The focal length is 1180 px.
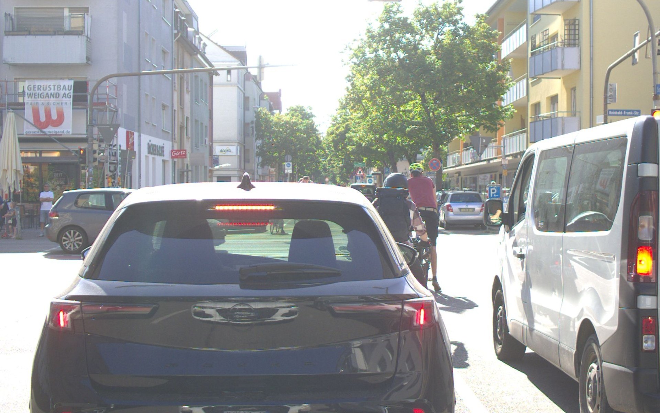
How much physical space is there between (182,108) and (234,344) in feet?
194

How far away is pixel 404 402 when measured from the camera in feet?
15.1

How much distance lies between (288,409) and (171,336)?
1.72 ft

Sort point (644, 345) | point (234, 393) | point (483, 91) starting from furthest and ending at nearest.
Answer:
point (483, 91), point (644, 345), point (234, 393)

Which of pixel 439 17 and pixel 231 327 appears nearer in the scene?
pixel 231 327

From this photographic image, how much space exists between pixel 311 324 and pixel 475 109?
49.7 metres

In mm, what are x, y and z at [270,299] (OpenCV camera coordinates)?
(-226, 379, 4618)

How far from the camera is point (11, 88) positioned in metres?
46.8

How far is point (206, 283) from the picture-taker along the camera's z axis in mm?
4686

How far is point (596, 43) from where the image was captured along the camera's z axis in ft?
154

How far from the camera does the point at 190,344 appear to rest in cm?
463

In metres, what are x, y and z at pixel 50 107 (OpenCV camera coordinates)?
(-10.47, -3.54, 44.44)

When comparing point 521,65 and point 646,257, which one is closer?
point 646,257

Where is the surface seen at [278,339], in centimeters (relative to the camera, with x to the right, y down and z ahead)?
(-19, 52, 449)

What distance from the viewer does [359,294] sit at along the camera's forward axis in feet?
15.1

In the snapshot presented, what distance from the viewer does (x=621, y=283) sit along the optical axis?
6.62 meters

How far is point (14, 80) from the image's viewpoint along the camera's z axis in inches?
1750

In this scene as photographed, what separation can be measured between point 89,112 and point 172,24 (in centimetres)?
1427

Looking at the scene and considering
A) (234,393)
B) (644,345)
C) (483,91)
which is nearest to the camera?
(234,393)

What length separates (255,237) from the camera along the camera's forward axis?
5.02 m

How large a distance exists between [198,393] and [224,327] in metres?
0.27

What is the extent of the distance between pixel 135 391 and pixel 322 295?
0.81 metres

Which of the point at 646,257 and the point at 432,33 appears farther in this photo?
the point at 432,33
